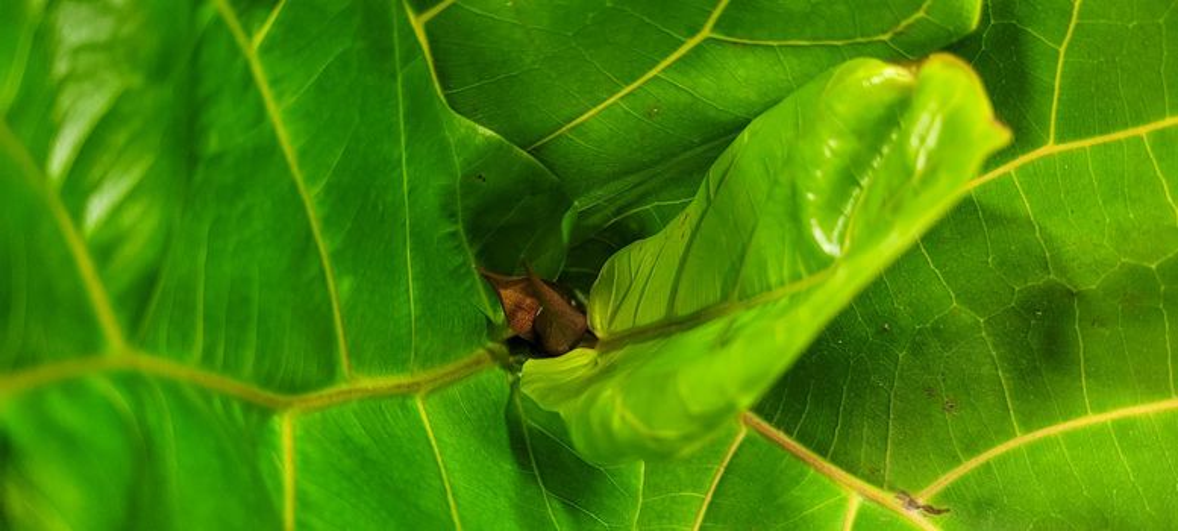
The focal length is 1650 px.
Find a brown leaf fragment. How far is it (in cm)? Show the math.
Position in the image: (538, 311)
Edges: (479, 269), (579, 342)
Span in the image = √((579 - 479)² + (342 - 269)²) = 124 px
True span ≈ 4.0 cm
Distance = focal length · true span / span in the image = 1650 · 4.0 / 124 = 53.2 cm
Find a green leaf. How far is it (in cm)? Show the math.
Position in the image: (767, 255)
Edges: (572, 433), (968, 69)
Span in the image = √((968 - 572)² + (433 - 69)²) = 538 px
True span ≈ 13.5 cm
Distance = focal length · true span / span in the image = 1650 · 13.5 / 538 = 41.4 cm
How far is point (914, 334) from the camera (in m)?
0.59
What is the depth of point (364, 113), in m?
0.47
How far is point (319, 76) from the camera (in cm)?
44.8
